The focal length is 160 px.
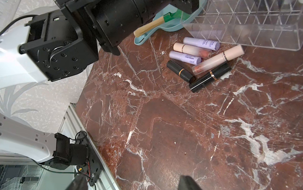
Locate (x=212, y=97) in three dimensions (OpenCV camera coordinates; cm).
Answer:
(11.4, 0.4, 33.0)

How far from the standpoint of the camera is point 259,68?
0.293m

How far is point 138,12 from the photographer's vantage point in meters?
0.190

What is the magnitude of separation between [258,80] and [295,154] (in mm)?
107

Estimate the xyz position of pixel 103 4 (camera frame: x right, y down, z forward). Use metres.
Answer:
(-0.055, -0.096, 0.176)

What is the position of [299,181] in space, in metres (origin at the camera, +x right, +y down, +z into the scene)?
(0.185, 0.101, 0.235)

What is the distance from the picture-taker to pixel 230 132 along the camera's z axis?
0.295 m

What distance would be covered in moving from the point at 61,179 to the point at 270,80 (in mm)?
740

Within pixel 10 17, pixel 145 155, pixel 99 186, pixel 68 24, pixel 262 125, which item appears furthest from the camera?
pixel 10 17

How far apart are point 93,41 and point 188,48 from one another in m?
0.239

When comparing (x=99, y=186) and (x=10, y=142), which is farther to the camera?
(x=99, y=186)

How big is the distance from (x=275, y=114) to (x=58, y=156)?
0.496 m

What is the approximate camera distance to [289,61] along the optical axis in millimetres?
270

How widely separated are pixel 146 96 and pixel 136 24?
0.259 metres

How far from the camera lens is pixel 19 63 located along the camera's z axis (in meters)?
0.179

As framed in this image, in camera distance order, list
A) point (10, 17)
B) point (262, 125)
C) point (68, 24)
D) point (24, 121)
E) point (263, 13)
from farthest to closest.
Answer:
point (24, 121) → point (10, 17) → point (263, 13) → point (262, 125) → point (68, 24)

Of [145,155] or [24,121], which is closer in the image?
[145,155]

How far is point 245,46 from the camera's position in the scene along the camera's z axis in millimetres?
315

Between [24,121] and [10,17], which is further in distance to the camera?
[24,121]

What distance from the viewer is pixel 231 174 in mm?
280

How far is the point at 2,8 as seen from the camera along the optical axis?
0.493 m

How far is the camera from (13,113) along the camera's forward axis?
0.632 meters

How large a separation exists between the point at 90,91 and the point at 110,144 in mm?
265
